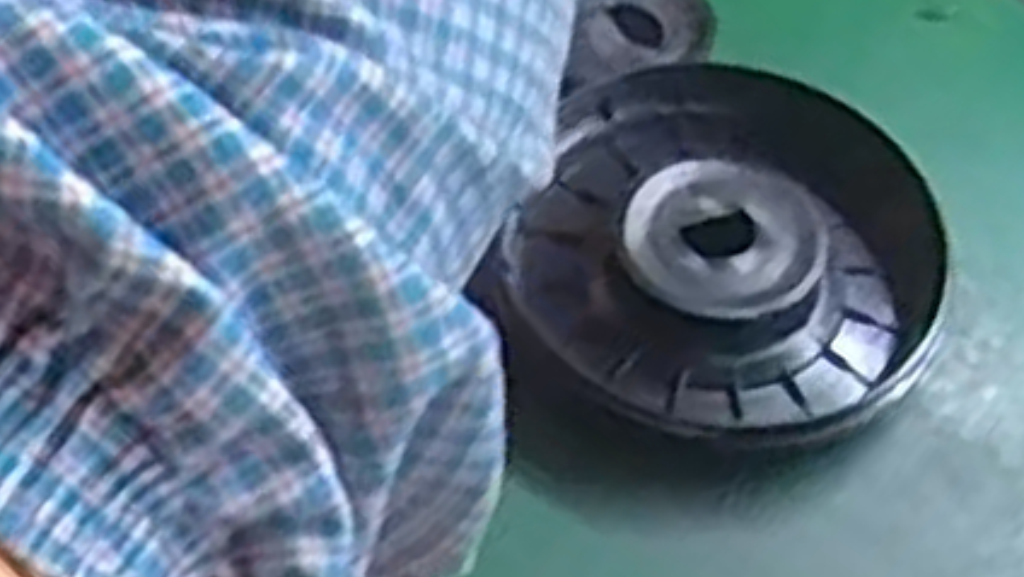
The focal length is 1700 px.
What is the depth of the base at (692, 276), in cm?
51.5
